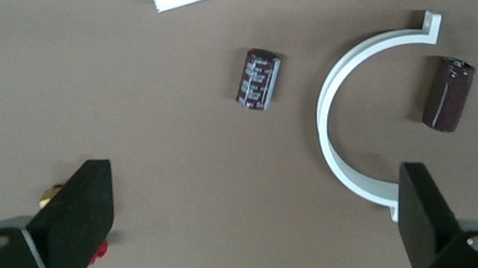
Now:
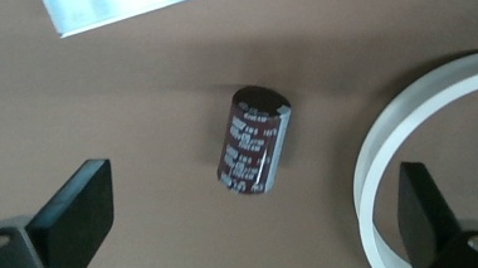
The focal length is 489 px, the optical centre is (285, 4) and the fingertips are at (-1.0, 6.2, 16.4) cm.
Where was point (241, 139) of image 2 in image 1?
[251, 75]
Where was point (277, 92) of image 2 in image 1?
[272, 51]
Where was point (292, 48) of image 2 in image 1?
[282, 25]
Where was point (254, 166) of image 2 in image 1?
[259, 91]
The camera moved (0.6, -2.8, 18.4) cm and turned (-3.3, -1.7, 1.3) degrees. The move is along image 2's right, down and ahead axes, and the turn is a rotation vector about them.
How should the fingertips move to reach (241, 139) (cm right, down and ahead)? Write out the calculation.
Same point in image 1: (251, 75)
Lens distortion: small
Corrected for the turn = (251, 75) rotated by (3.3, 1.7, -1.3) degrees = (267, 47)
Disparity in y = 47 - 139 = -92 px
Pixels from centre = 47 - 4 = 43 px
Depth = (focal length * move down - pixels from centre * move ahead) / disparity = (489 * (-2.8) - 43 * 18.4) / (-92) = (-1369.2 - 791.2) / (-92) = -2160.4 / (-92) = 23.5 cm
Right of the camera = (x - centre x) * depth / focal length = (241 - 285) * 23.5 / 489 = -2.1 cm
Down from the camera = (y - centre y) * depth / focal length = (139 - 4) * 23.5 / 489 = 6.5 cm
From the fingertips = (right, down, depth) - fingertips = (-2.1, 6.5, 23.5) - (-1.0, 6.2, 16.4) = (-1.1, 0.3, 7.1) cm
Would closing now pinch that exact spot? no
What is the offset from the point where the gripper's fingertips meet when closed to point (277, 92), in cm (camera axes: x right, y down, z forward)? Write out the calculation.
Same point in image 1: (272, 51)
Lens distortion: small
Corrected for the turn = (272, 51) rotated by (3.3, 1.7, -1.3) degrees = (287, 23)
Disparity in y = 23 - 92 = -69 px
Pixels from centre = 23 - 4 = 19 px
Depth = (focal length * move down - pixels from centre * move ahead) / disparity = (489 * (-2.8) - 19 * 18.4) / (-69) = (-1369.2 - 349.6) / (-69) = -1718.8 / (-69) = 24.9 cm
Right of the camera = (x - centre x) * depth / focal length = (277 - 285) * 24.9 / 489 = -0.4 cm
Down from the camera = (y - centre y) * depth / focal length = (92 - 4) * 24.9 / 489 = 4.5 cm
From the fingertips = (right, down, depth) - fingertips = (-0.4, 4.5, 24.9) - (-1.0, 6.2, 16.4) = (0.6, -1.7, 8.5) cm
Would closing now pinch that exact spot? no
